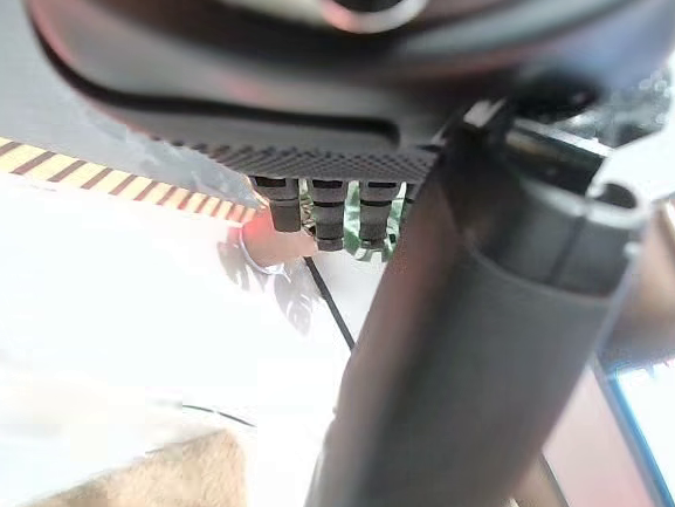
> So which is further, the surface at column 343, row 450 or the surface at column 635, row 244?
the surface at column 343, row 450
> More than 0.034 meters between the camera and the surface at column 261, row 102? Yes or no?
yes
> Is the surface at column 367, row 446 at less than 0.1 meters from the camera? Yes or no?
yes
> Let me know the depth of the surface at column 572, row 52. In m, please.
around 0.047 meters
